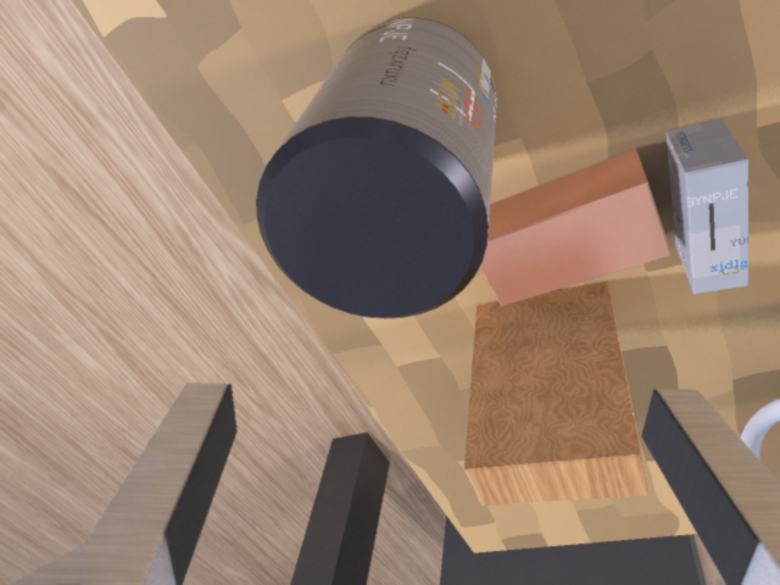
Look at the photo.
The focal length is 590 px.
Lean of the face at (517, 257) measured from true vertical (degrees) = 90
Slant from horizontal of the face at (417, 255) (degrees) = 0
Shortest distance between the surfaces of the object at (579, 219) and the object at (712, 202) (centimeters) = 0.6
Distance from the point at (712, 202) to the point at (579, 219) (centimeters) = 5.0
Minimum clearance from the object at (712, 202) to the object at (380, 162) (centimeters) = 7.4
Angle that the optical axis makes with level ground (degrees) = 50
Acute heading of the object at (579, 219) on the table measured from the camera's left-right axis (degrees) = 30
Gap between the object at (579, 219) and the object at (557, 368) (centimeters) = 2.1
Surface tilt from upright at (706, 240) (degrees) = 90
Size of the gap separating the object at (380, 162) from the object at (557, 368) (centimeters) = 8.4
